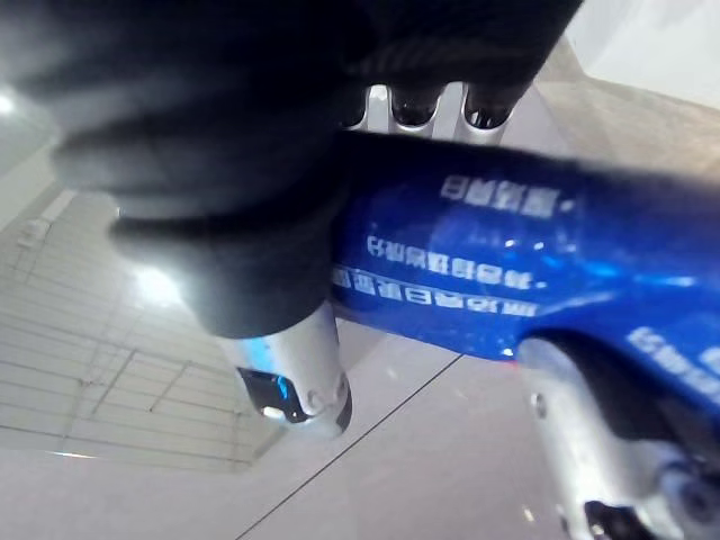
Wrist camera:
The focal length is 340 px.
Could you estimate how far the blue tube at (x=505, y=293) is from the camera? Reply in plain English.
Roughly 0.078 metres from the viewpoint.

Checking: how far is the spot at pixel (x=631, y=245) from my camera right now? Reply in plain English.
0.063 metres from the camera.

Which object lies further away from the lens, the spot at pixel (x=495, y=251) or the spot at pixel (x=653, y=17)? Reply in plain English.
It's the spot at pixel (x=653, y=17).

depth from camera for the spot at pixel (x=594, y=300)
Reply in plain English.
Close to 0.069 metres.

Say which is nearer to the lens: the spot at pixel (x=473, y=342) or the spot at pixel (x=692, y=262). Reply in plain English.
It's the spot at pixel (x=692, y=262).

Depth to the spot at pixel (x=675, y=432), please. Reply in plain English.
About 0.066 metres.

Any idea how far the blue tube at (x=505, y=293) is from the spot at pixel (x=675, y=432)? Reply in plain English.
They're about 0.042 metres apart.

